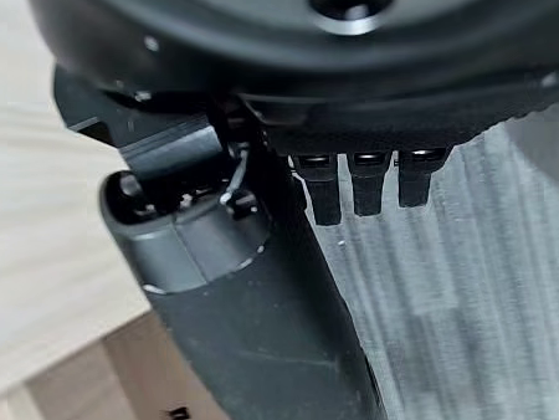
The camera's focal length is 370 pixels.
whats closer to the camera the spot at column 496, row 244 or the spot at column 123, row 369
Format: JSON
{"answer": "spot at column 496, row 244"}

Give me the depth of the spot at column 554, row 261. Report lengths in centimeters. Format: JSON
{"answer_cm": 49.1}

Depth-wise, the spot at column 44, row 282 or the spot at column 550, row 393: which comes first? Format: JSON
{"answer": "spot at column 44, row 282"}

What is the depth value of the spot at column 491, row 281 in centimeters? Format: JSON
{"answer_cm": 52.7}

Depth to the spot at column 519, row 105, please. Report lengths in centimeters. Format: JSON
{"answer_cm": 5.3}

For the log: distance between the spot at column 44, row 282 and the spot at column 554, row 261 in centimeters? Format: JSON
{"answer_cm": 59.7}

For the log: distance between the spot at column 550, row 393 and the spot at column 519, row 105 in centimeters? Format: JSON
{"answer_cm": 67.2}

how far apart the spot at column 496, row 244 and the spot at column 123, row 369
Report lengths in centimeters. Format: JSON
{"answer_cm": 63.6}

